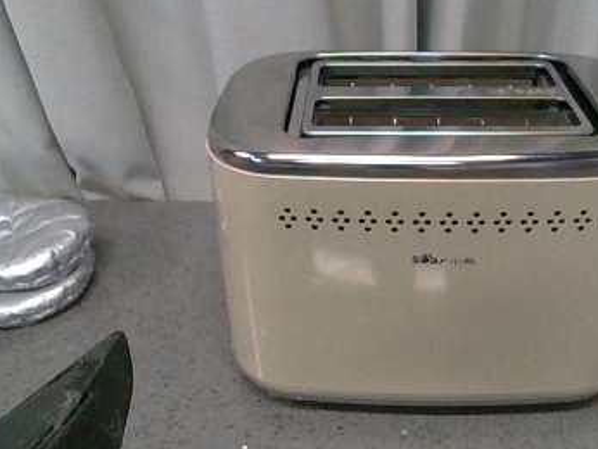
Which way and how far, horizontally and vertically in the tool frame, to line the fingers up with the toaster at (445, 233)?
Go 4.1 cm to the right and 11.8 cm down.
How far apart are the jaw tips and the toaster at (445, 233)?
That's about 24.6 cm.
